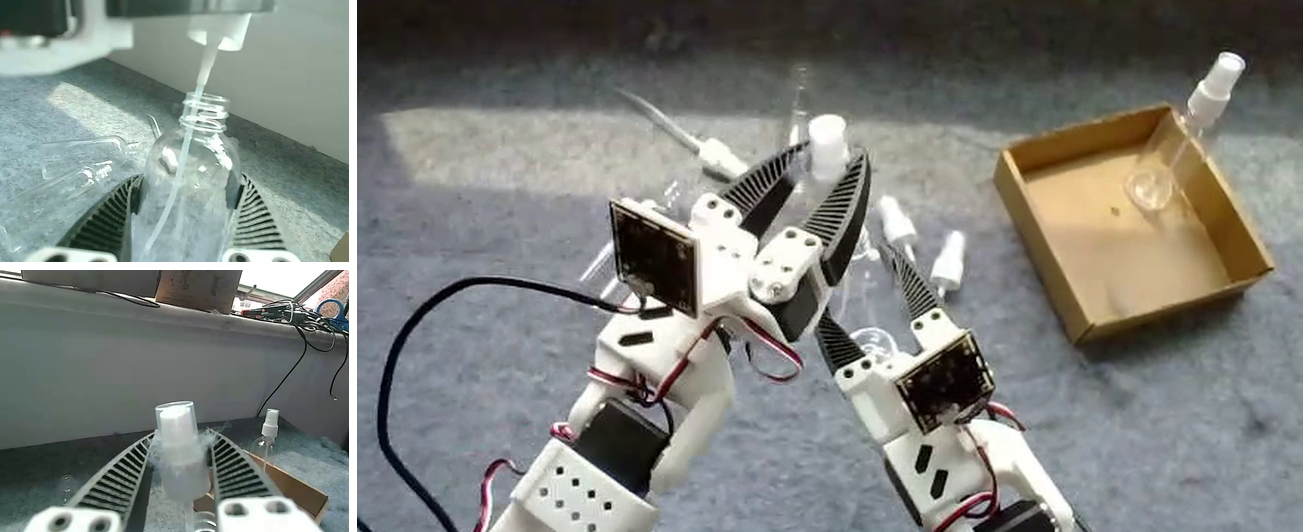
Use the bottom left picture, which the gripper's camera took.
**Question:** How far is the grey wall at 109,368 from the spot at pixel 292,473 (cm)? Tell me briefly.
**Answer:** Straight-line distance, the grey wall at 109,368 to the spot at pixel 292,473: 42.7 centimetres.

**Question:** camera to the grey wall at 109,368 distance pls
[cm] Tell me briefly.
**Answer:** The grey wall at 109,368 has a depth from the camera of 46.2 centimetres.

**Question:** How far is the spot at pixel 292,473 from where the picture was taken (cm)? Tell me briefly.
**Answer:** Relative to the camera, the spot at pixel 292,473 sits at a depth of 51.2 centimetres.

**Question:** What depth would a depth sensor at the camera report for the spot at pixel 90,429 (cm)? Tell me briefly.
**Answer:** Looking through the camera, the spot at pixel 90,429 is about 49.1 centimetres away.

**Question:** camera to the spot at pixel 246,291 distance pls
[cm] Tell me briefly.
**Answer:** The spot at pixel 246,291 lies at roughly 138.1 centimetres from the camera.

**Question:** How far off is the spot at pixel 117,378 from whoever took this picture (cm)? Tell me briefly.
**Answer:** The range from the camera to the spot at pixel 117,378 is 47.8 centimetres.

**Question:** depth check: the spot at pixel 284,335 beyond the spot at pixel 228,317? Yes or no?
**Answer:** Yes.

